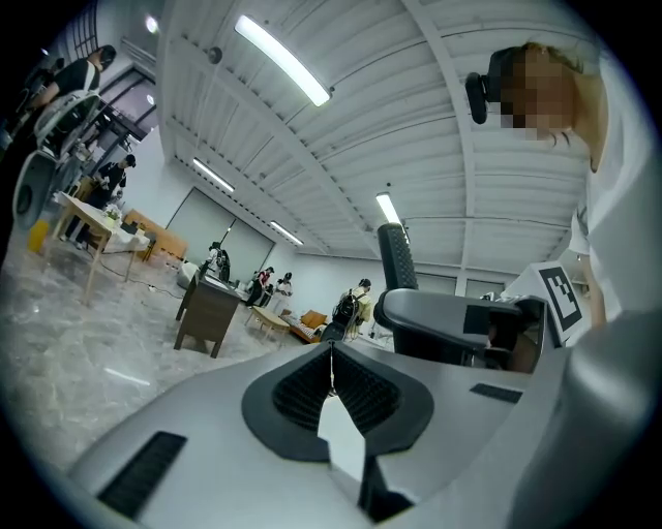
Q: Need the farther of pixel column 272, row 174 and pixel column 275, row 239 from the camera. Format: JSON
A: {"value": "pixel column 275, row 239"}
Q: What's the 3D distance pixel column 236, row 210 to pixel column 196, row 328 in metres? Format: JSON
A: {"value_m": 4.20}
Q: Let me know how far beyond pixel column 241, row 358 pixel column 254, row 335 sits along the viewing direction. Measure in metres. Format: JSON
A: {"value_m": 1.03}
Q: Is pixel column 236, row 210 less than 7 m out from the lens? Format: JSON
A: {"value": true}
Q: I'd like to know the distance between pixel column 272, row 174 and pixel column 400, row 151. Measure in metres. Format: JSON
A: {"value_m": 2.38}
